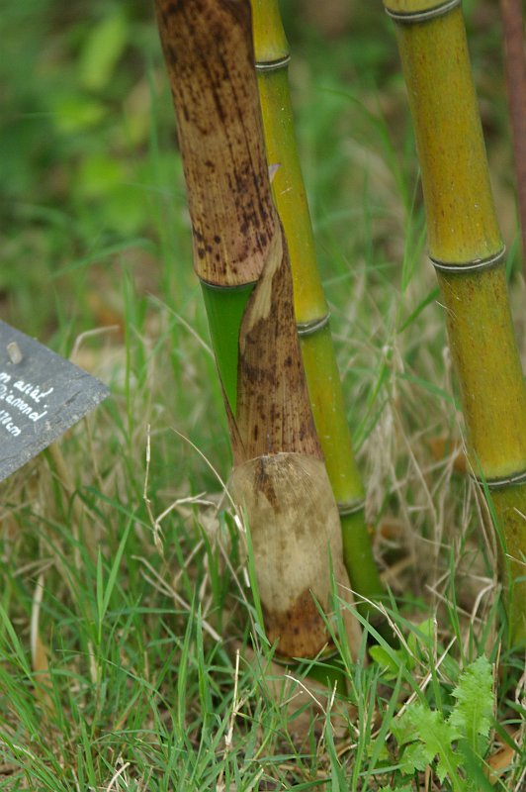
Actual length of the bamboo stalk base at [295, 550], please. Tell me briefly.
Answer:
Approximately 0.114 meters.
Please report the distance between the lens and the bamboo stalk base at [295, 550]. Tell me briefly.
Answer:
Roughly 0.796 meters from the viewpoint.
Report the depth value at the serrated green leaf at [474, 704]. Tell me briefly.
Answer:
That's 0.767 meters.
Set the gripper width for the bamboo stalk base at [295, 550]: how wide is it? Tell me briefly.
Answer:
Something like 0.048 meters.
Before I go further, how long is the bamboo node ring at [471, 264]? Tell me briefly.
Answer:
Around 0.037 meters long.
